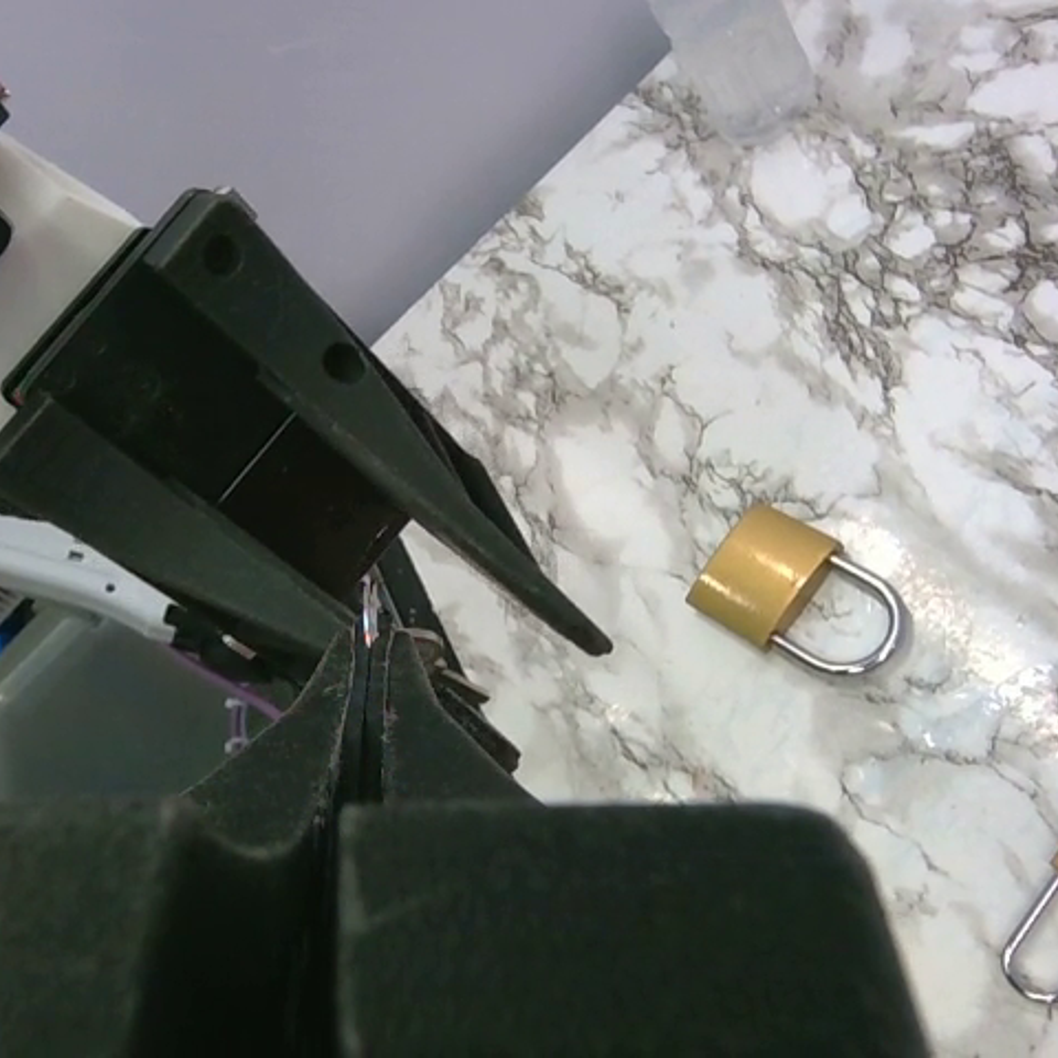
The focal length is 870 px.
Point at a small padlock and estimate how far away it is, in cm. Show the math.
Pixel: (772, 560)
Opposite edges: (718, 546), (894, 652)
Span in pixels = sqrt((894 - 718)^2 + (652 - 546)^2) = 205 px
Real span ≈ 9.7 cm
Distance = focal length * real span / span in pixels = 870 * 9.7 / 205 = 41.2 cm
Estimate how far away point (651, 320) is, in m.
0.574
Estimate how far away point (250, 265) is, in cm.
17.6
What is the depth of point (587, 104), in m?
0.709
